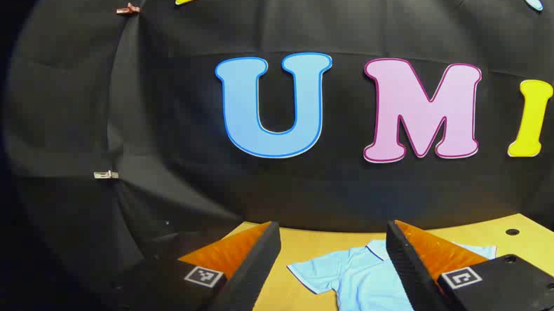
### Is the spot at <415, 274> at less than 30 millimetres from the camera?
no

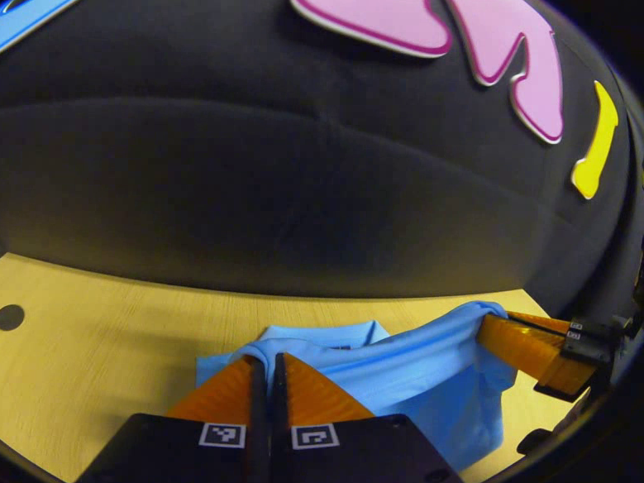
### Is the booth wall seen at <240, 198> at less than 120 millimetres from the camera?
no

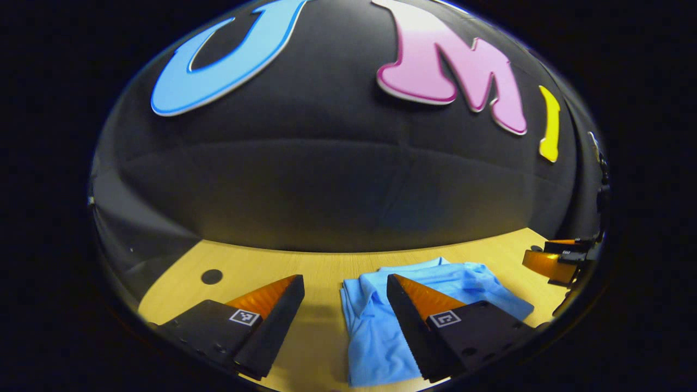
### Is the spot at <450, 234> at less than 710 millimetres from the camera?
yes

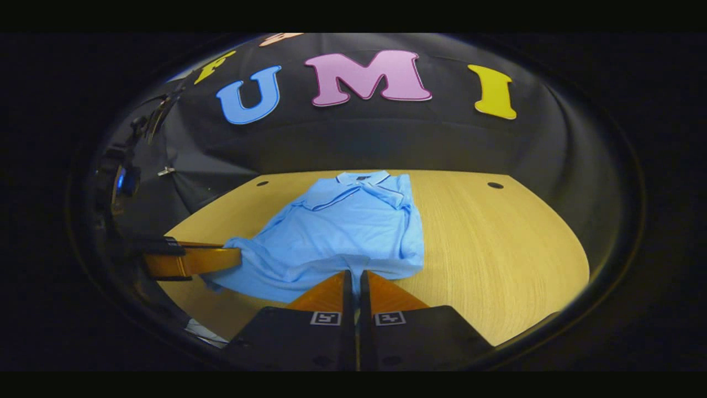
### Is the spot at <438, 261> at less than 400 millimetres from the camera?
yes

